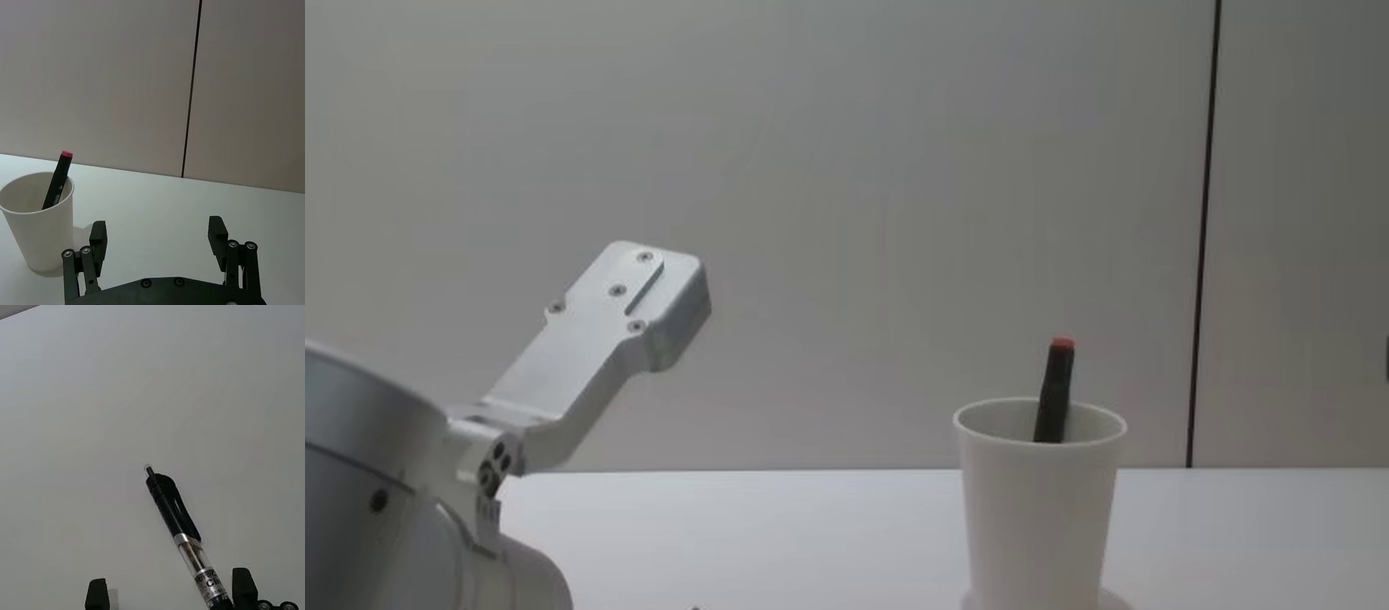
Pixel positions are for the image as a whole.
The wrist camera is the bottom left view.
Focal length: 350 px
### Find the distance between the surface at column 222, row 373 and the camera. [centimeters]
It's about 26.7 cm away.

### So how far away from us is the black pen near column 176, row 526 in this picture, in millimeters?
Maybe 194 mm.

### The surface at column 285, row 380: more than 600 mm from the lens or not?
No.

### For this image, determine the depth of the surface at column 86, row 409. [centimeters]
Depth: 26.7 cm.

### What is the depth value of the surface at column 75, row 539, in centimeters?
20.6 cm from the camera.

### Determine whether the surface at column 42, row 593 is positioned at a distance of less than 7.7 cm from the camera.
No.

